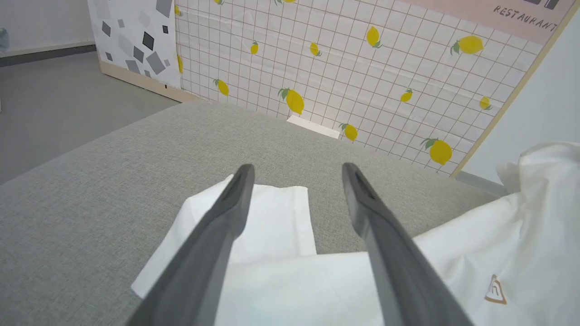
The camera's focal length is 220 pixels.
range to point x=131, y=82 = 1.175 m
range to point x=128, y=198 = 0.215 m
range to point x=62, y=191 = 0.211 m
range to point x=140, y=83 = 1.158 m
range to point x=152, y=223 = 0.196 m
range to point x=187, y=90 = 1.073 m
